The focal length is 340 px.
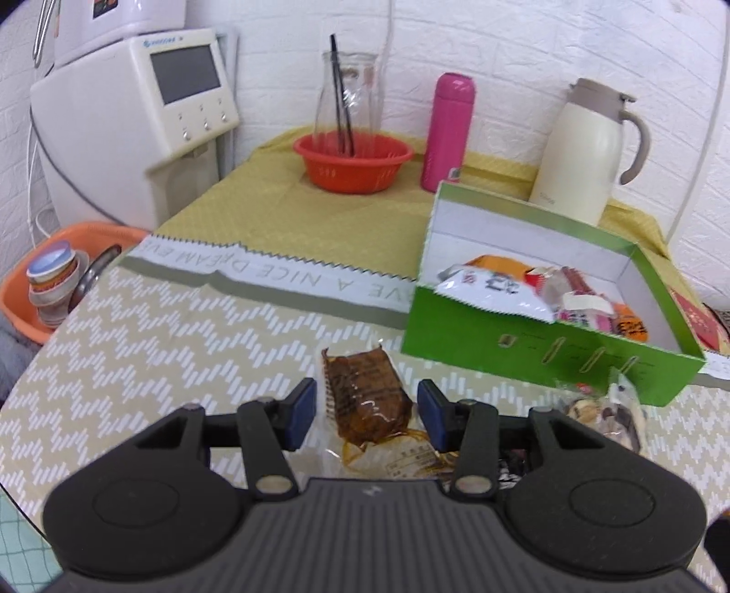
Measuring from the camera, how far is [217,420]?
0.090m

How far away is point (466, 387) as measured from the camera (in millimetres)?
248

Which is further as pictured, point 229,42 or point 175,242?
point 229,42

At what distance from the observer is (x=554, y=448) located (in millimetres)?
69

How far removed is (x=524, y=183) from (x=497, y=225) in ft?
0.809

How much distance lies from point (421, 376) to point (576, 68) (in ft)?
1.904

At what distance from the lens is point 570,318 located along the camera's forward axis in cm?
26.0

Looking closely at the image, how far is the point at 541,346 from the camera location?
22.6 centimetres

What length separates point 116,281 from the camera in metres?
0.292

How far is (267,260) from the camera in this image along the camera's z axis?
0.341m

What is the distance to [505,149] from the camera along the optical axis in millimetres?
543

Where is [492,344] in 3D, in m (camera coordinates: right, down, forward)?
(0.084, 0.030, 0.236)

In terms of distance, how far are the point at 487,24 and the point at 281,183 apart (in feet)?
1.458

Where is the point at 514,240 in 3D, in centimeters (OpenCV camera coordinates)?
(17.3, -7.8, 39.6)

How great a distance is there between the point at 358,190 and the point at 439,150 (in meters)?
0.147

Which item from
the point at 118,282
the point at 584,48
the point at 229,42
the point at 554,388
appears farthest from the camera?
the point at 229,42

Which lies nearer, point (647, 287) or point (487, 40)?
point (647, 287)

